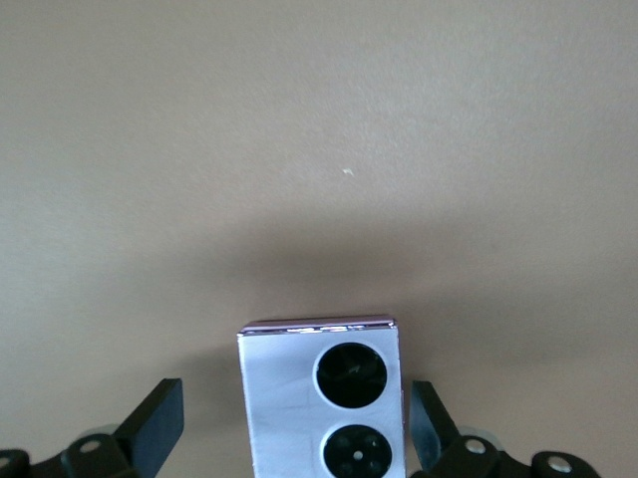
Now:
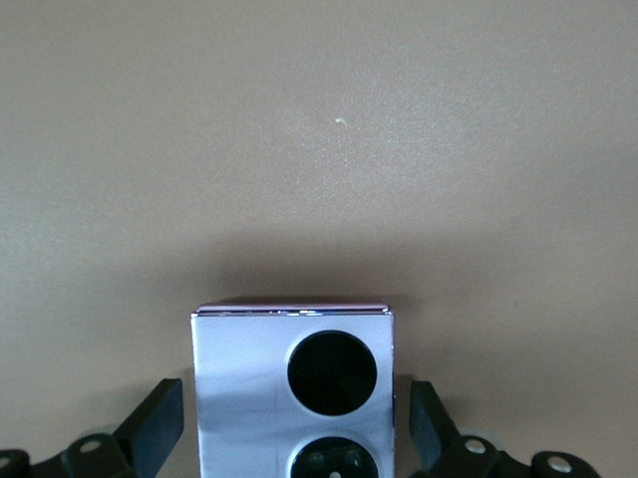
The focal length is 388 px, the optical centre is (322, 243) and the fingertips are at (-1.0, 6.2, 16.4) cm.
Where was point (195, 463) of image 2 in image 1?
[248, 448]
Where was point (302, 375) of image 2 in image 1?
[328, 378]
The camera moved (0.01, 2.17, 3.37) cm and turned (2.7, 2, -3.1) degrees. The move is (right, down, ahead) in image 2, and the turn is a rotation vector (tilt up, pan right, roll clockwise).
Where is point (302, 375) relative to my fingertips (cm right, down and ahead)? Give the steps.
Same point in image 1: (328, 378)
Lens distortion: small
With the camera's turn undone = (328, 378) rotated by (-2.7, -2, 3.1) degrees = (307, 399)
Shift in y = 399 - 375 = 24 px
Pixels from centre = 399 - 243 = 156 px
Depth = (focal length * move down - pixels from centre * move ahead) / shift = (388 * 2.17 - 156 * 3.37) / 24 = (841.96 - 525.72) / 24 = 316.24 / 24 = 13.2 cm
Right of the camera = (x - centre x) * depth / focal length = (302 - 322) * 13.2 / 388 = -0.7 cm
Down from the camera = (y - centre y) * depth / focal length = (375 - 243) * 13.2 / 388 = 4.5 cm
Offset = (right, down, depth) - fingertips = (-0.7, 4.5, 13.2) - (-1.0, 6.2, 16.4) = (0.3, -1.7, -3.2) cm
Would closing now pinch that exact spot? no
